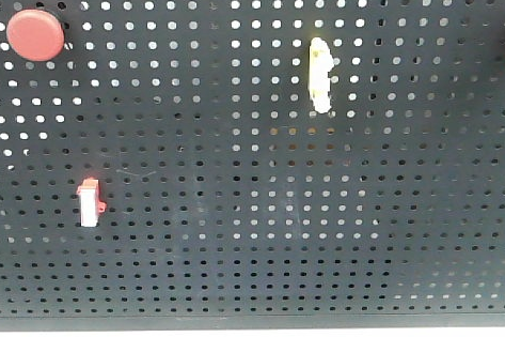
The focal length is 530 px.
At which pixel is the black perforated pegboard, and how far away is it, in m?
(146, 85), 0.416 m
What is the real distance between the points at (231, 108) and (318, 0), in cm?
11.2
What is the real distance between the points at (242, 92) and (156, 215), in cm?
14.4
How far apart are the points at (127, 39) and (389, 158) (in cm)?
24.0
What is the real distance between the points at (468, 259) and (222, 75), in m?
0.300
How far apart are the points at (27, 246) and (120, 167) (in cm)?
13.1
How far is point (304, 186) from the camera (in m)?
0.461
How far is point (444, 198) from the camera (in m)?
0.471
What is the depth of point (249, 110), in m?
0.431
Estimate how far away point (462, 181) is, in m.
0.462
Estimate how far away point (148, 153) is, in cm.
44.5
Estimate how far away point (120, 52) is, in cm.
40.3
